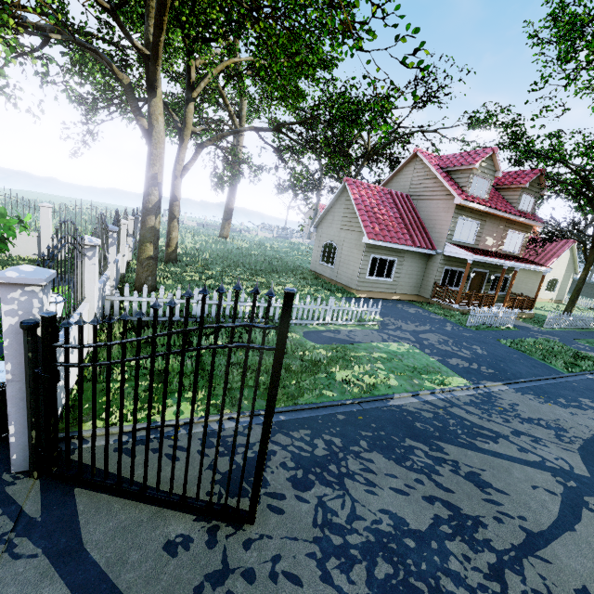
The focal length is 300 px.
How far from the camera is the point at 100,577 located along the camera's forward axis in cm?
287

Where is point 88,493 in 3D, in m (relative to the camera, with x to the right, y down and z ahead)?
(-2.56, 2.41, 3.64)

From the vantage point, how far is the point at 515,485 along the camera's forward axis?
5.00m

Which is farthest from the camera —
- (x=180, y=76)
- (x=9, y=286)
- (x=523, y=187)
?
(x=523, y=187)

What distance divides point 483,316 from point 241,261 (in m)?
15.2

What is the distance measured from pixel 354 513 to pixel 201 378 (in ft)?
13.2

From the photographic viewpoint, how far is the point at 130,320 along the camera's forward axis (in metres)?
8.85

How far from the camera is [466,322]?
50.5ft

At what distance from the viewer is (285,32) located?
34.8 feet

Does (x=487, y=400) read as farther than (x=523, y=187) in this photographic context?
No

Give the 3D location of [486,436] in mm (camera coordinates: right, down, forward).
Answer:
(3989, 2936, 6242)

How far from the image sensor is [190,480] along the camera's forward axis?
4.05m

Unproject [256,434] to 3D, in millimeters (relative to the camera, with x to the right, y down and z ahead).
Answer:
(-699, 2387, 5145)

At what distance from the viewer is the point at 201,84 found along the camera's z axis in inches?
550

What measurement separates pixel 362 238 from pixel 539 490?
13527mm

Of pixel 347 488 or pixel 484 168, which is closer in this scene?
pixel 347 488

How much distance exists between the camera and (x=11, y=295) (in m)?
3.21

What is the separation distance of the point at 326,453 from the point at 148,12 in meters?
13.0

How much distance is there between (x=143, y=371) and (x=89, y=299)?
1945 mm

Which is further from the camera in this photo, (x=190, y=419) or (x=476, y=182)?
(x=476, y=182)

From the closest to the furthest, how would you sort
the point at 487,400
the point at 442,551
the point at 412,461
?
the point at 442,551
the point at 412,461
the point at 487,400

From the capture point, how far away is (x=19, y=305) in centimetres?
327

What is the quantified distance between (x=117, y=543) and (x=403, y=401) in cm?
595
